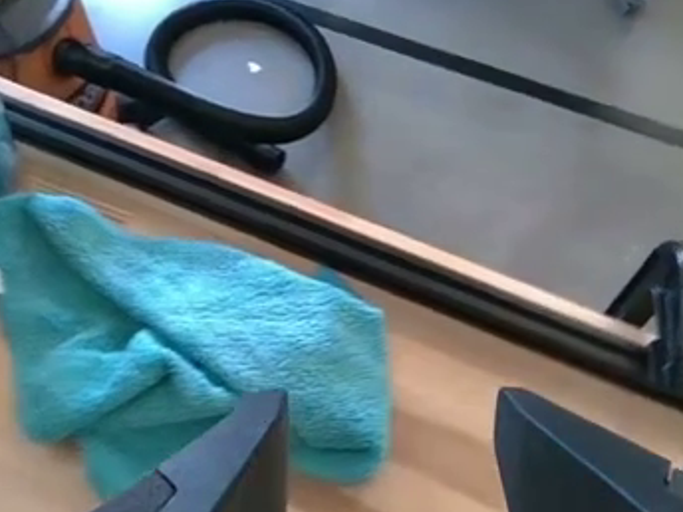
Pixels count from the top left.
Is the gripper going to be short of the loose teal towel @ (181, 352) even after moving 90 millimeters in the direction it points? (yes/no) yes
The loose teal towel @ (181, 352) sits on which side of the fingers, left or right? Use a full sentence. From the hand's current position, the loose teal towel @ (181, 352) is to the left.
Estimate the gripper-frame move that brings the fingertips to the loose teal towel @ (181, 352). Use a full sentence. The fingertips will meet the loose teal towel @ (181, 352) after a gripper-frame move of 95 millimeters to the left, 87 millimeters down and 213 millimeters forward.
